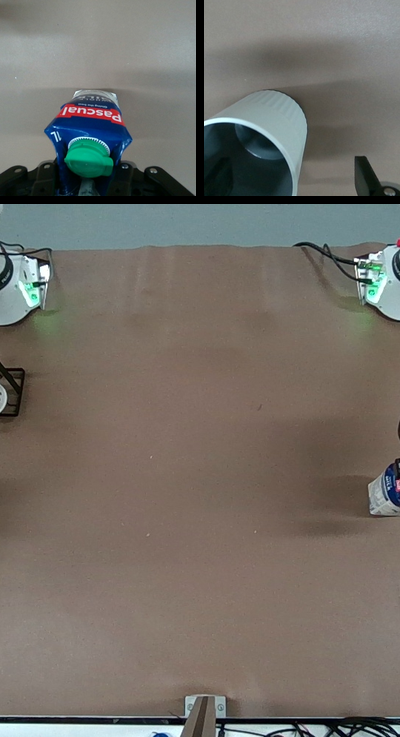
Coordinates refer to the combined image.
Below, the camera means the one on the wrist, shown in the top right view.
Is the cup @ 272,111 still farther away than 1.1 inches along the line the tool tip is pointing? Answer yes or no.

No

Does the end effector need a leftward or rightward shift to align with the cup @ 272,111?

Left

